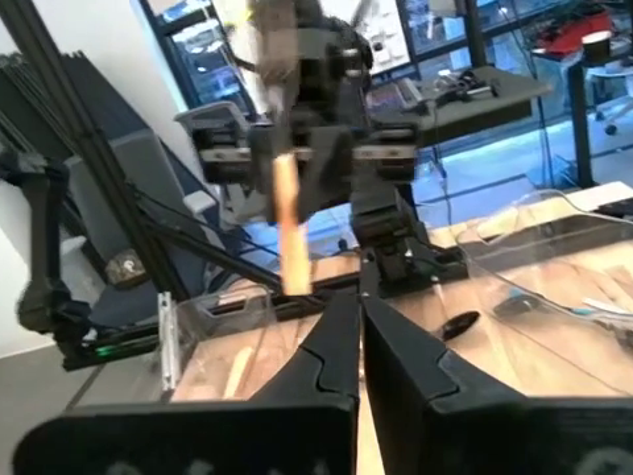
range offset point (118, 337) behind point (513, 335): 0.309 metres.
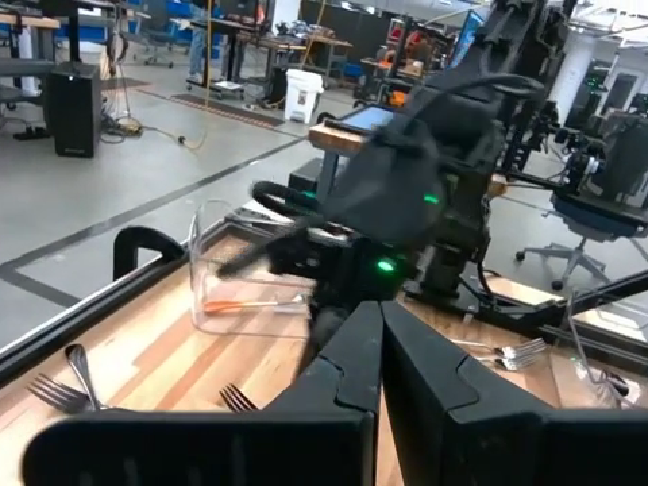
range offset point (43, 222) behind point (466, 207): 1.818 metres.
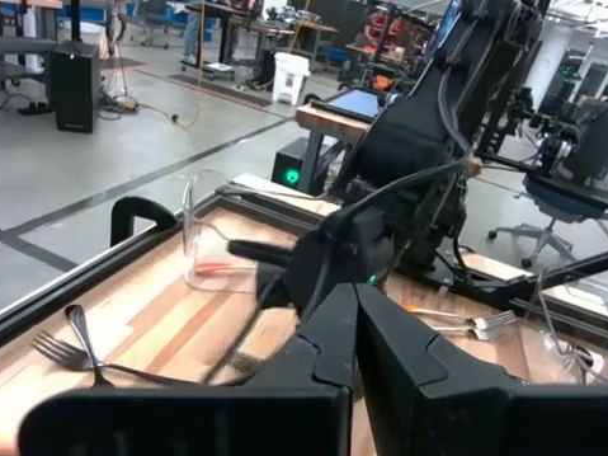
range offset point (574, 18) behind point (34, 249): 2.219 metres.
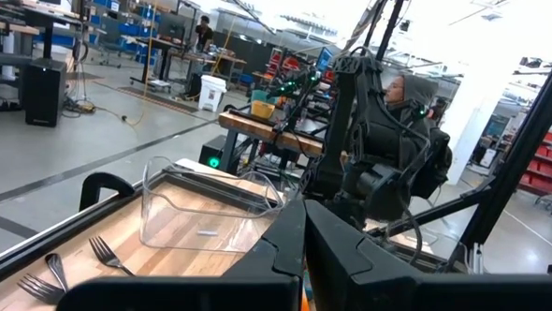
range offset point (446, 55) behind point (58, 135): 1.948 metres.
